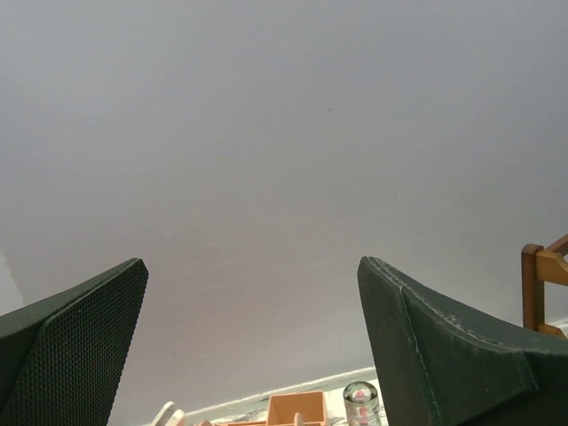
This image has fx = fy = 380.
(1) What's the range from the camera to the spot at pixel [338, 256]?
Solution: roughly 679 mm
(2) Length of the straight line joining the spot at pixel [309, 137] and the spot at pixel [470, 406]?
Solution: roughly 571 mm
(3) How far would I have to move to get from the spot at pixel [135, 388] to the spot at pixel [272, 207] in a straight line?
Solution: roughly 423 mm
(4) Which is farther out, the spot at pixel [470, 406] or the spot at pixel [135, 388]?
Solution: the spot at pixel [135, 388]
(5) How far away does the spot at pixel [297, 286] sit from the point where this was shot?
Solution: roughly 683 mm
